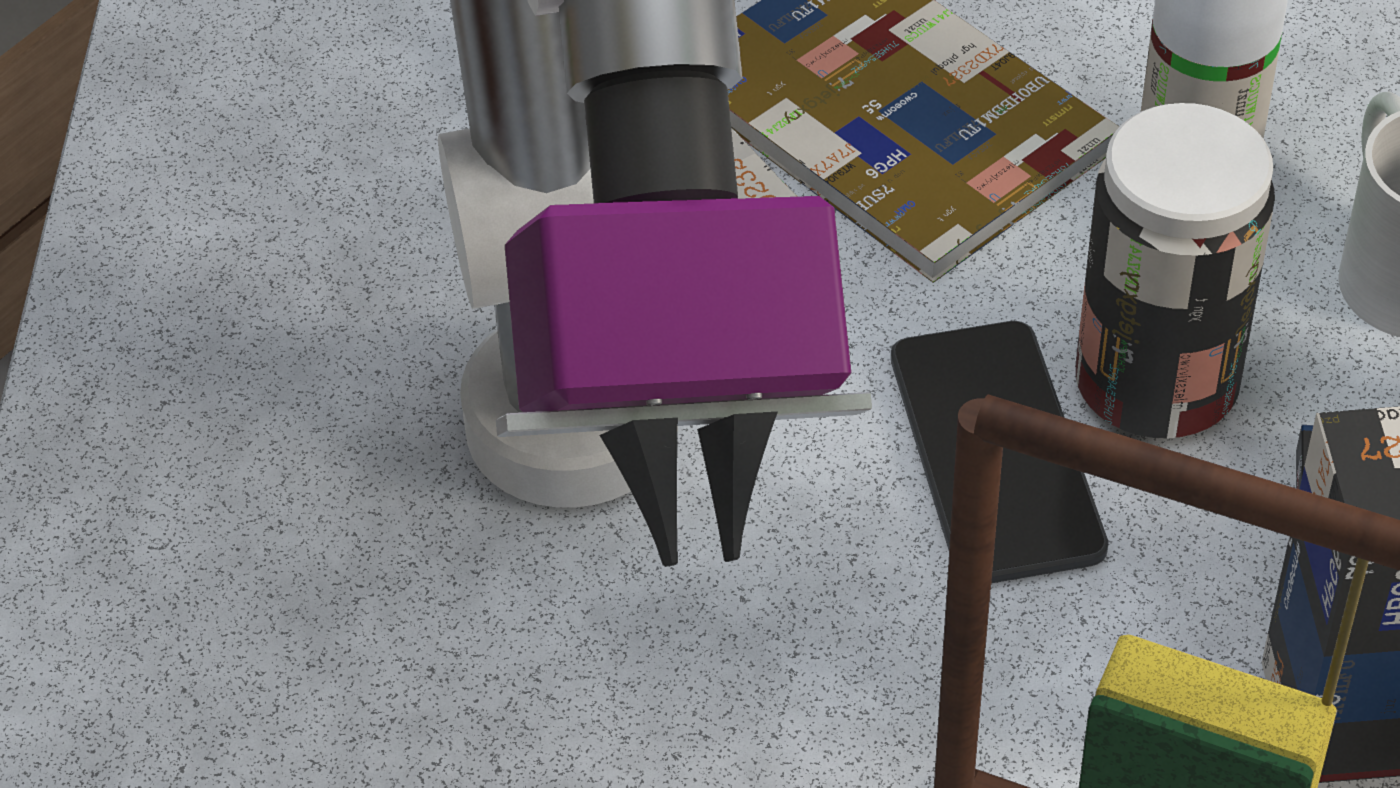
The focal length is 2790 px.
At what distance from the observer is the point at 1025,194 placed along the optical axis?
4.498ft

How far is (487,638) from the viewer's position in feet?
4.029

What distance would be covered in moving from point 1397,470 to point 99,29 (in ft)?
2.498

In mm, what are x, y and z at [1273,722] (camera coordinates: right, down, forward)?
(184, 105, 894)

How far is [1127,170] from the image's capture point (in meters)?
1.192

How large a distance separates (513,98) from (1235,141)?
316 mm

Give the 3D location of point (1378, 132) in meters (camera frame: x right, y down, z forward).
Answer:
(0.315, -0.121, 1.293)

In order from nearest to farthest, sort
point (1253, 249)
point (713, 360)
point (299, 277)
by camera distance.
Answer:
1. point (713, 360)
2. point (1253, 249)
3. point (299, 277)

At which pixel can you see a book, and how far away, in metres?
(908, 121), 1.406 metres

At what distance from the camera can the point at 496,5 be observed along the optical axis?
1098mm

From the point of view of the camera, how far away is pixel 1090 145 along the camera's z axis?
1.391 meters

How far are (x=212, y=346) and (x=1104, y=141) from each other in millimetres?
453

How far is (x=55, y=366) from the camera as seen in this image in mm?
1337

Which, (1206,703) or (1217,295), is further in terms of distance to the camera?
(1217,295)

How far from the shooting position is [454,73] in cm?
146.0

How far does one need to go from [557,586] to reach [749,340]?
37.4 cm

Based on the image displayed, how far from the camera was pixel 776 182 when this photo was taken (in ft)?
4.428

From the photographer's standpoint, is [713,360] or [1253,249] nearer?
[713,360]

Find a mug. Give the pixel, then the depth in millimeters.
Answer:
[1376, 222], 1286 millimeters
